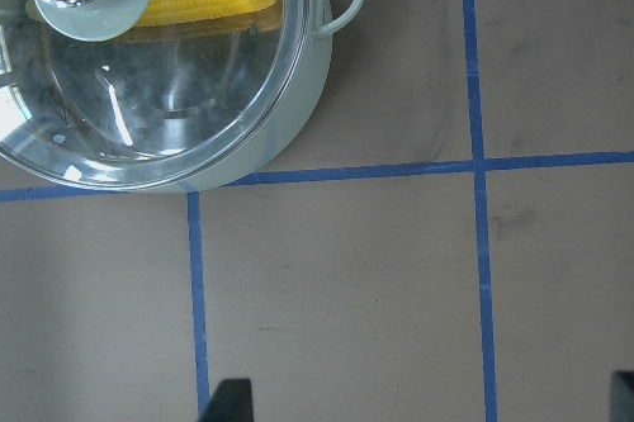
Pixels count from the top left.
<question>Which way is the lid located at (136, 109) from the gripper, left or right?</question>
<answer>left</answer>
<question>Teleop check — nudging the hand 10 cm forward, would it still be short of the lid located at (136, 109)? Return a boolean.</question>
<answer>True</answer>
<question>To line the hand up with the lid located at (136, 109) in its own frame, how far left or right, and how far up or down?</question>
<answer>Left: 20.0 cm, up: 7.7 cm</answer>
